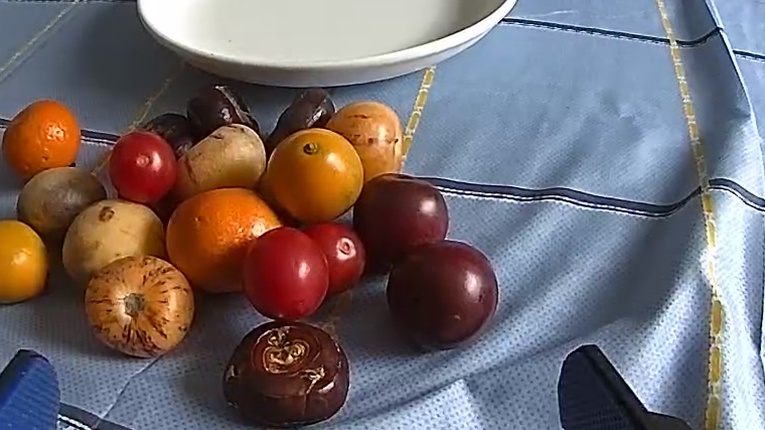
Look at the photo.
Input: Set the gripper width for the dark brown fruit seen at (445, 285): how wide is it, in inches?
Output: ~1.5in
